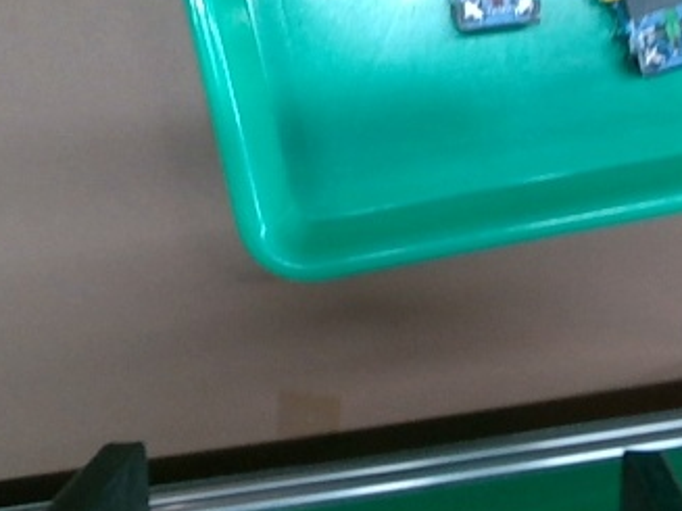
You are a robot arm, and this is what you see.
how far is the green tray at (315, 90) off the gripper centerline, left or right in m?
My estimate is 0.044 m to the left.
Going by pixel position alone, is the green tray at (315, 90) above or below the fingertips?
In the image, the green tray at (315, 90) is above the fingertips.
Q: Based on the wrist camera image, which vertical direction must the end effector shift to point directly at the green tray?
The gripper should go up.
